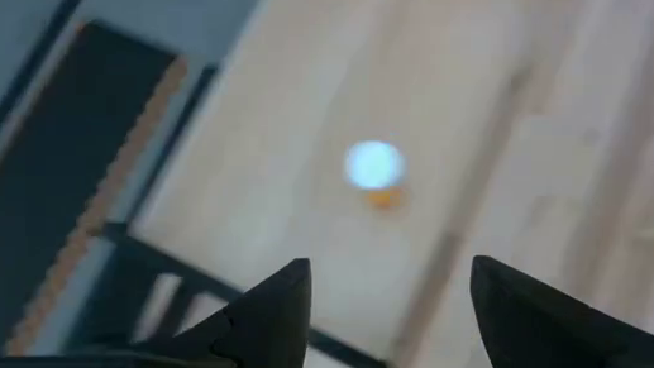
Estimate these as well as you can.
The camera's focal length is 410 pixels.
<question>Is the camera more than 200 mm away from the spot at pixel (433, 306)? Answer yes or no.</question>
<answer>Yes</answer>
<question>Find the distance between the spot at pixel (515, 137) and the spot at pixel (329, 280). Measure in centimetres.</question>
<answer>Approx. 27.0 cm</answer>
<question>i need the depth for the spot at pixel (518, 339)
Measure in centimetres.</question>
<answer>Approx. 7.7 cm</answer>
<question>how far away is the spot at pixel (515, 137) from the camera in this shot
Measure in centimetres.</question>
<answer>Approx. 41.5 cm</answer>
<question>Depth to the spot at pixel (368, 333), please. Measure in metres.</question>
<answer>Approx. 0.249 m</answer>
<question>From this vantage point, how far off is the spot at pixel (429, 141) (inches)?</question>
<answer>Approx. 10.8 in</answer>
